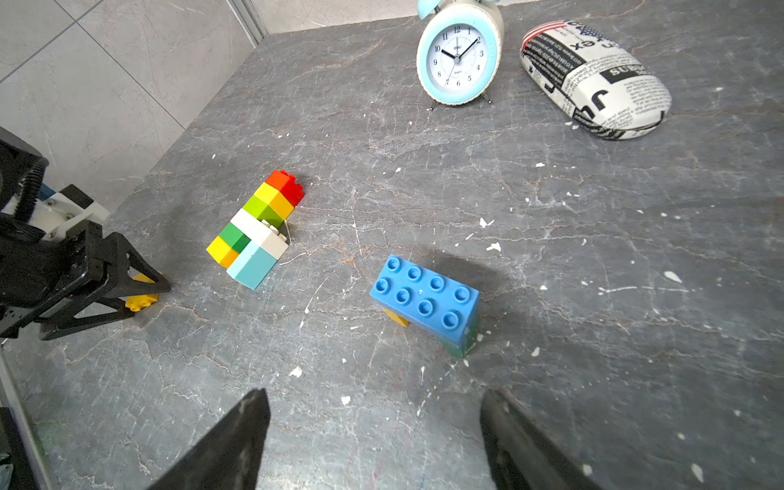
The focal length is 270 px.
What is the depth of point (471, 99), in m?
0.295
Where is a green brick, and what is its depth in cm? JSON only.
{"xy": [259, 210], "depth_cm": 29.9}
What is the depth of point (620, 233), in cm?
20.7
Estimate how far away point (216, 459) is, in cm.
6.5
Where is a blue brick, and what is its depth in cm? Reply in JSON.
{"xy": [431, 300], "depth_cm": 16.9}
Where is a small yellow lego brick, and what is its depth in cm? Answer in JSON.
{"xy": [219, 249], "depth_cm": 29.1}
